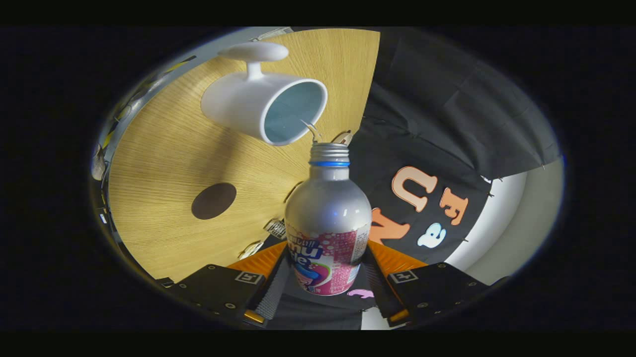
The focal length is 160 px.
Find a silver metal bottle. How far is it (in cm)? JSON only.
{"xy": [328, 209], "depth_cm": 10.0}
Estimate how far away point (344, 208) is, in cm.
10.1
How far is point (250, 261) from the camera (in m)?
0.099
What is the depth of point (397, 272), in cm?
7.6
